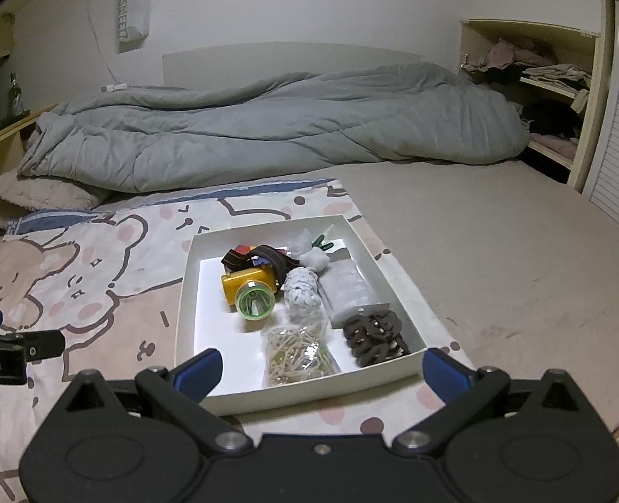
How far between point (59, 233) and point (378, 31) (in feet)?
4.776

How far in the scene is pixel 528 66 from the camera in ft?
3.133

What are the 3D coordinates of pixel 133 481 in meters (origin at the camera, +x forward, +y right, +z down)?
(0.036, -0.032, 0.039)

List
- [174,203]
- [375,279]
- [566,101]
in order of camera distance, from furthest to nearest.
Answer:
[566,101] > [174,203] > [375,279]

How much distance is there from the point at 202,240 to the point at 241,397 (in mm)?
318

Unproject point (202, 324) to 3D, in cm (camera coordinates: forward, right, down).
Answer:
(40.9, -15.0, 10.0)

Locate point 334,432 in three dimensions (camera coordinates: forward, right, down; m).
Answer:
(0.276, 0.024, 0.182)

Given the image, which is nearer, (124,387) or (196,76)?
(124,387)

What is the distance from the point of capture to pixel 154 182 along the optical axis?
789mm

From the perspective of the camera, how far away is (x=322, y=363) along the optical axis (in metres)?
0.327

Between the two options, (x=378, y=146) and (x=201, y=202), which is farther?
(x=378, y=146)

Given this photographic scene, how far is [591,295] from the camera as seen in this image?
42.6 cm

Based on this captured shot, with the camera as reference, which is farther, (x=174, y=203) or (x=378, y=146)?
(x=378, y=146)

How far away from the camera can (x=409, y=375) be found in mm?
323

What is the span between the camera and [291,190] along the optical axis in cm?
73.8

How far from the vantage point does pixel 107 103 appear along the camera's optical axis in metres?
0.850

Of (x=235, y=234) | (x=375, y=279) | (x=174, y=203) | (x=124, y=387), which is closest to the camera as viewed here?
(x=124, y=387)

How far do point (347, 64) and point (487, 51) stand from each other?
80.5cm

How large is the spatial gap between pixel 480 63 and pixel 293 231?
131.9cm

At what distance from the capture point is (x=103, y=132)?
30.21 inches

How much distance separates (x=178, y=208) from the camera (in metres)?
0.649

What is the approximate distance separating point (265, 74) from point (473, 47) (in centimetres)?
107.3

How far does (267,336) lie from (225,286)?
9.0cm
